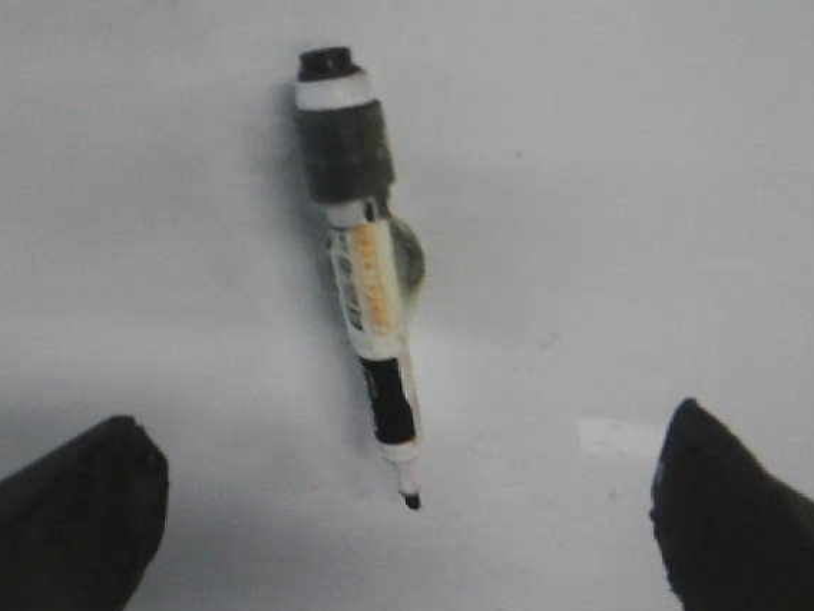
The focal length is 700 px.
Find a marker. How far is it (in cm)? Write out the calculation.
Location: (376, 254)
Opposite edges: (319, 50), (419, 421)
Span in pixels = sqrt((419 - 319)^2 + (421 - 50)^2) = 384 px
Real span: about 11.8 cm
Distance = focal length * real span / span in pixels = 700 * 11.8 / 384 = 21.5 cm
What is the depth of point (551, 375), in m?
0.246
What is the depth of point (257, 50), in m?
0.204
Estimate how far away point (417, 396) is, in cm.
25.2
